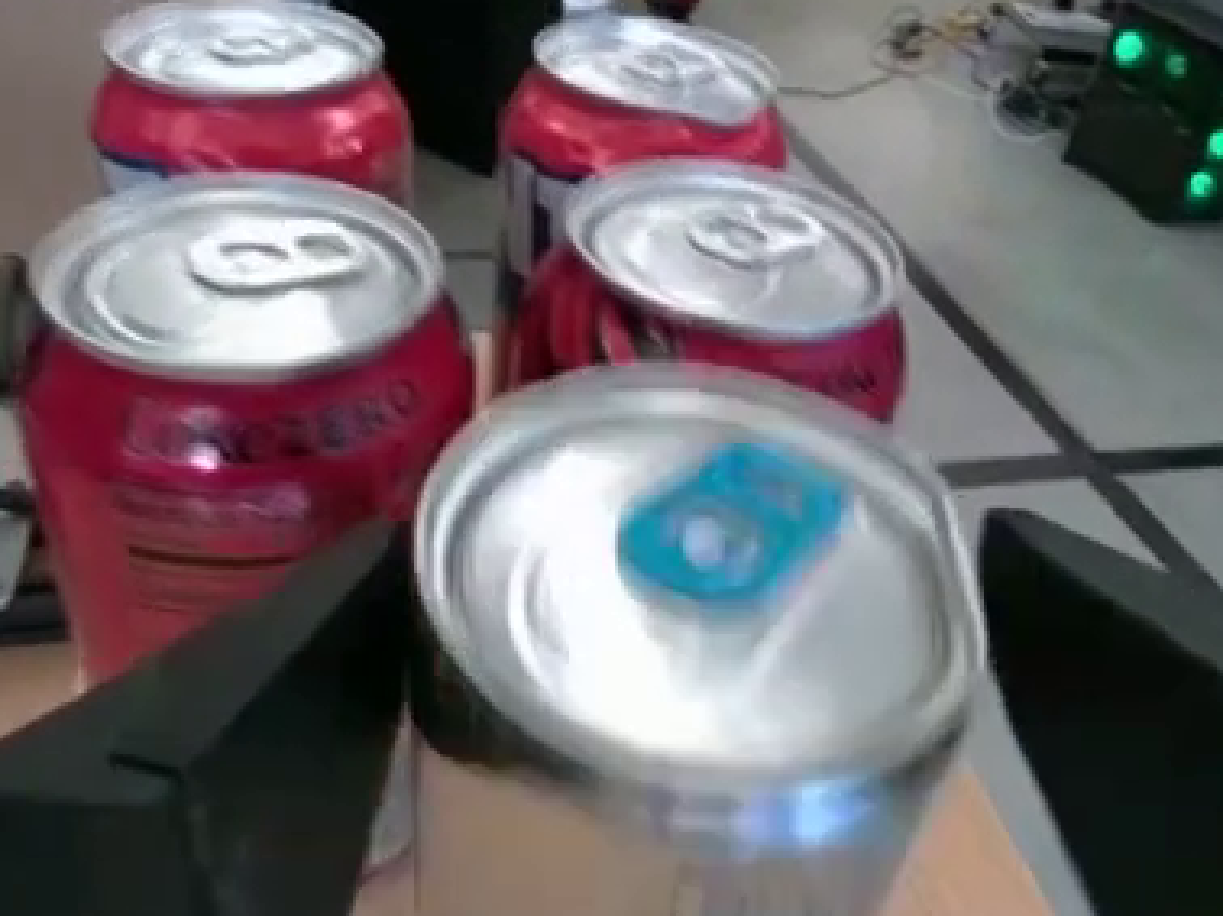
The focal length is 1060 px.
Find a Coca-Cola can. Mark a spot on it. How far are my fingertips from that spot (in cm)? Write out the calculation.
Where the fingertips would meet: at (694, 583), depth ~ 10.9 cm
Coca-Cola can: at (247, 377), depth ~ 12.8 cm
Ahead = object depth - fingertip depth = 12.8 - 10.9 = 1.9 cm
Right of the fingertips ~ -5.2 cm
Down from the fingertips ~ -2.2 cm
Total distance = sqrt(ahead**2 + right**2 + down**2) = sqrt(1.9**2 + (-5.2)**2 + (-2.2)**2) = 6.0 cm
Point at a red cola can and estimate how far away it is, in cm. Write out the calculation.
Position in the image: (719, 263)
Opposite edges: (539, 267), (896, 299)
Span in pixels = sqrt((896 - 539)**2 + (299 - 267)**2) = 358 px
Physical span ~ 5.6 cm
Depth = focal length * physical span / span in pixels = 1060 * 5.6 / 358 = 16.6 cm
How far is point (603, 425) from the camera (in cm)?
11.2
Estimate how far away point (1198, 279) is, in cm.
264.2
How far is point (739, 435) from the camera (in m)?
0.11
